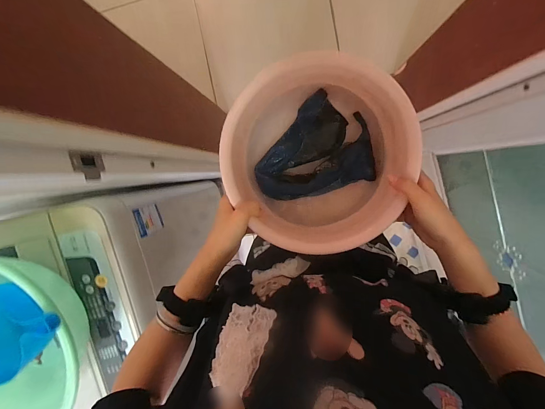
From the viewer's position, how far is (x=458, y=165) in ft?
3.77

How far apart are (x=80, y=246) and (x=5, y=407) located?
383mm

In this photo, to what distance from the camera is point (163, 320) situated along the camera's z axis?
339mm

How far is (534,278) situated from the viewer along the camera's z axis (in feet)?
3.04

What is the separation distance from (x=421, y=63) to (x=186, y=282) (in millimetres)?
989

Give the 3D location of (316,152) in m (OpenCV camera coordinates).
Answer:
(0.067, -0.079, 0.413)

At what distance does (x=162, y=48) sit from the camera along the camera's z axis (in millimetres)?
1239

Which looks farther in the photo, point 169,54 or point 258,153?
point 169,54

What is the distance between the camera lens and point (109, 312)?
538 millimetres

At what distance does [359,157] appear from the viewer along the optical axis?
40.5cm

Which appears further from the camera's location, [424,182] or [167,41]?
[167,41]

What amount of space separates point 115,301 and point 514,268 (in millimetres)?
899

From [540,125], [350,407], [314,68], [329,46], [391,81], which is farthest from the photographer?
[329,46]

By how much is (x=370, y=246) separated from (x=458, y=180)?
0.92 metres

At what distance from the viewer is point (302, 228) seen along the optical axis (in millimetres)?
401

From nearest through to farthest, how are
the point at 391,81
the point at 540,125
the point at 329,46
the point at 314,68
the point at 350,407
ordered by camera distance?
1. the point at 350,407
2. the point at 391,81
3. the point at 314,68
4. the point at 540,125
5. the point at 329,46

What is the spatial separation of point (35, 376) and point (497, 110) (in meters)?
1.14

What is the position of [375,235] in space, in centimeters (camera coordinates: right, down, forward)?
(13.5, 4.1, 35.7)

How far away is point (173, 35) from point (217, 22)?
213mm

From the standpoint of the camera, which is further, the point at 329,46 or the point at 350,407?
the point at 329,46

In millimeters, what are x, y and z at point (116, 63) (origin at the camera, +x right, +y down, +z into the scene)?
(-288, -260, 503)

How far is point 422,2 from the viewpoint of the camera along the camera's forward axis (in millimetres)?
1117

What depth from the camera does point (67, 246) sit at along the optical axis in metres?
0.52
